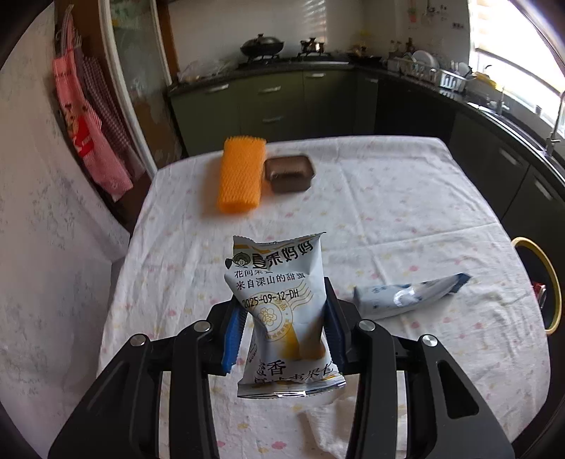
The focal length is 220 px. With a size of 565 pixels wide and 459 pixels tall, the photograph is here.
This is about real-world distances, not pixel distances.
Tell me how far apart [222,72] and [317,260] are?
1637 millimetres

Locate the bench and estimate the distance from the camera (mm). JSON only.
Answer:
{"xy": [406, 198], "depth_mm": 274}

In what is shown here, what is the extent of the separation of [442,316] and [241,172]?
0.985 ft

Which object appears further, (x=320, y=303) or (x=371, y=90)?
(x=371, y=90)

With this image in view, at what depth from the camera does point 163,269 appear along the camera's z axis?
0.756 ft

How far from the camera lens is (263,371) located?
86 mm

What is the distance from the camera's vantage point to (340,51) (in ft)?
4.12

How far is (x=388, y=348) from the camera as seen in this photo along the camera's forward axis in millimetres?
60

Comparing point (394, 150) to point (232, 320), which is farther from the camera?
point (394, 150)

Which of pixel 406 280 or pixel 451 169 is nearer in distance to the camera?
pixel 406 280

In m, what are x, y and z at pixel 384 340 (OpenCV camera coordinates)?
(0.037, 0.039, 0.065)

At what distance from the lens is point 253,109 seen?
123.0cm

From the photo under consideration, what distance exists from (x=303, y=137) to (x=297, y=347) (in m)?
1.54

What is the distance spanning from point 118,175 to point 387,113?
1.43 meters

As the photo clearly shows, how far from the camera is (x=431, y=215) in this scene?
0.25 meters

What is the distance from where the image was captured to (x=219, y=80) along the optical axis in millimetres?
1042

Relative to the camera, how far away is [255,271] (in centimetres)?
9.6

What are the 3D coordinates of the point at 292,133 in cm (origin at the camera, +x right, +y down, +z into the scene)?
(8.1, -69.0, 140.1)
